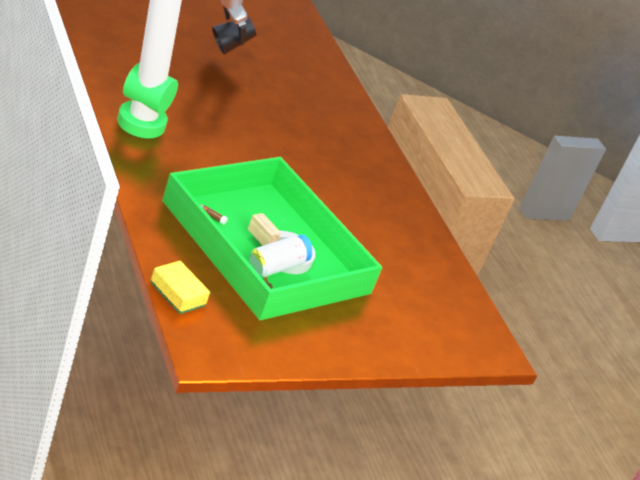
How far away does the sponge near (179,287) sit from the point where this was shot? Use metres. A rough figure will do. 2.7 meters.
From where this photo was taken, how far away is the block near (263,230)? Use metres. A rough figure will do. About 2.9 meters from the camera.
Work out which of the point at (623,110) and the cup near (231,35) is closer to the camera. The cup near (231,35) sits closer.
Say the depth of the jar near (281,255). Use metres. A rough figure will do. About 2.8 meters from the camera.
When you look at this photo, can you tell me which of the two, the point at (219,233) or the point at (531,47), is positioned farther away from the camera that took it? The more distant is the point at (531,47).
From where this photo was taken, how far away is the point at (44,307)? Use metres. A rough figure will do. About 2.5 meters from the camera.
distance camera the point at (256,270)
Use metres. A rough figure will do. I'd say 2.8 meters.
Find the distance between the point at (191,302) and the camera. Use metres. A rough figure will do. Its depth is about 2.7 meters.
